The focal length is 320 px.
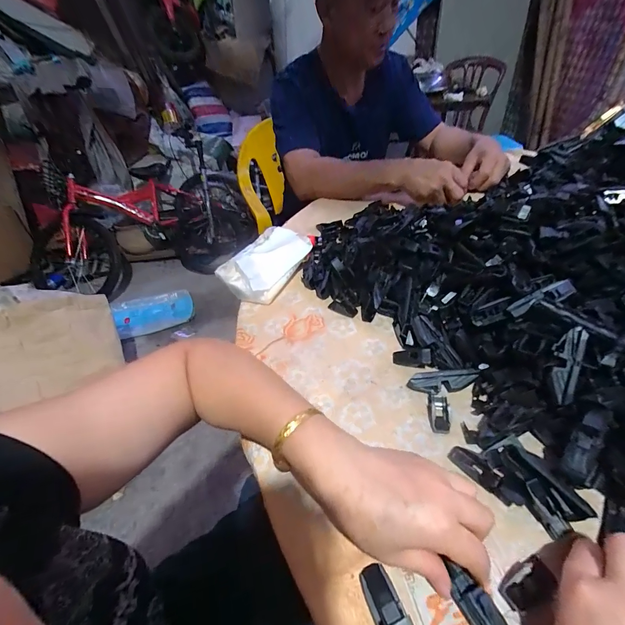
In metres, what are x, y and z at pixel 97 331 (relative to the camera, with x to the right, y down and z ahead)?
(-0.712, 0.062, 1.072)

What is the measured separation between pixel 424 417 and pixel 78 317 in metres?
1.128

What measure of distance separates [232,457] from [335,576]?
2.989 feet

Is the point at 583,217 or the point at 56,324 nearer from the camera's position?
the point at 583,217

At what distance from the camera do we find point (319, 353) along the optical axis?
39.1cm

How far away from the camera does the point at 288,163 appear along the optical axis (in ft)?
2.401

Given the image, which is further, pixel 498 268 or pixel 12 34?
pixel 12 34

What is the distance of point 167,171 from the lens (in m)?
1.646

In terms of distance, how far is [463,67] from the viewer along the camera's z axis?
2192 millimetres

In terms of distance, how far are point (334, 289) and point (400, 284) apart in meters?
0.092

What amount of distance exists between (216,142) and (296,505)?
1.880 metres

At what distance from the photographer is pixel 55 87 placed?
1275 mm

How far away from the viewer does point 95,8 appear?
118.2 centimetres

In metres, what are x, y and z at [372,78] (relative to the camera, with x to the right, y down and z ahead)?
(0.159, -0.626, 0.865)

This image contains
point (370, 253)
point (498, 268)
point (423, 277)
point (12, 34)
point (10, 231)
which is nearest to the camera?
point (498, 268)

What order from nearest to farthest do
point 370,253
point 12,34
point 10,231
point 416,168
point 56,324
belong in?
point 370,253
point 416,168
point 56,324
point 12,34
point 10,231

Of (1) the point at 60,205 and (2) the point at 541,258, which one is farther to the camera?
(1) the point at 60,205

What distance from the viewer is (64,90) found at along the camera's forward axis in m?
1.272

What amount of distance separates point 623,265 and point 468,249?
6.30 inches

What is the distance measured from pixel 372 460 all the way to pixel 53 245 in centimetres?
188.4

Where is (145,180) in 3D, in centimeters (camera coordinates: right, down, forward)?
(-83.3, -65.8, 161.6)

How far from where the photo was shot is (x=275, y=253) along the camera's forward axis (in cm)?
49.0

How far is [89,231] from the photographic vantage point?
5.099ft
